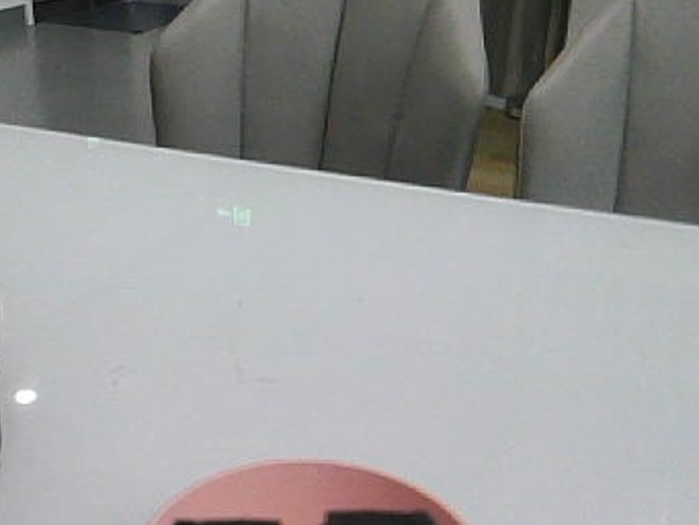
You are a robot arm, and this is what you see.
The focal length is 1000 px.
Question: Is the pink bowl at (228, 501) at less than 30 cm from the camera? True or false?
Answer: False.

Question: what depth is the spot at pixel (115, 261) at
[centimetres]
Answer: 76.0 cm.

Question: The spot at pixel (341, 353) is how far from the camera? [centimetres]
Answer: 64.4 cm.

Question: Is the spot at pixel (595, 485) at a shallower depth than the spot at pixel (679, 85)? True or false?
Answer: True.

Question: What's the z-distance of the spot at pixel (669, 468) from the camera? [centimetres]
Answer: 54.3 cm.

